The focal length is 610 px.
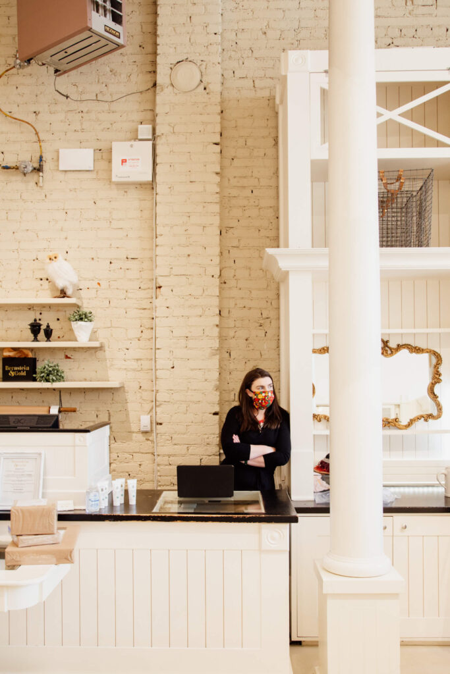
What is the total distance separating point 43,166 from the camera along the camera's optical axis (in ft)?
14.9

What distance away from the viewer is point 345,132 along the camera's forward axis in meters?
2.63

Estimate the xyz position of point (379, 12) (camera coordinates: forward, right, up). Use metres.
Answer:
(4.48, 1.13, 2.38)

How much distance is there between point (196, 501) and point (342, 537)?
812mm

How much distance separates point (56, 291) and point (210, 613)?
2564 millimetres

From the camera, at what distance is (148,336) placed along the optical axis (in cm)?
445

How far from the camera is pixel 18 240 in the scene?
14.8 feet

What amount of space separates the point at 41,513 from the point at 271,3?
3.92m

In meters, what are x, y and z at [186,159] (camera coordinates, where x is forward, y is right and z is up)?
(4.39, -0.27, 1.28)

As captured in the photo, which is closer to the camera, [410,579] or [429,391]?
[410,579]

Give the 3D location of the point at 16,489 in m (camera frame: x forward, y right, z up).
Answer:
(3.15, -1.08, -0.79)

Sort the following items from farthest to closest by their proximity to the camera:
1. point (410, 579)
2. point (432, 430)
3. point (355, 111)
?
1. point (432, 430)
2. point (410, 579)
3. point (355, 111)

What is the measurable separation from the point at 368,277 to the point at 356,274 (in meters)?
0.05

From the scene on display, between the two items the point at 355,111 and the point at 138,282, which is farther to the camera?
the point at 138,282

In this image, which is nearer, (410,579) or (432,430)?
(410,579)

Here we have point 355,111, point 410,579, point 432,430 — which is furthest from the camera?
point 432,430

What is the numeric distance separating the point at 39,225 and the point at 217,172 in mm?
1373

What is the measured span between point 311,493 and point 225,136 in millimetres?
2610

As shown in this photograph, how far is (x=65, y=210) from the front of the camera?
4508mm

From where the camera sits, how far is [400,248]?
137 inches

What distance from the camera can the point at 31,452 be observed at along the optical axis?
3191 millimetres

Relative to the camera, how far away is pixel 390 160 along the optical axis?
3752mm

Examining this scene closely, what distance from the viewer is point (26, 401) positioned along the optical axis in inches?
176
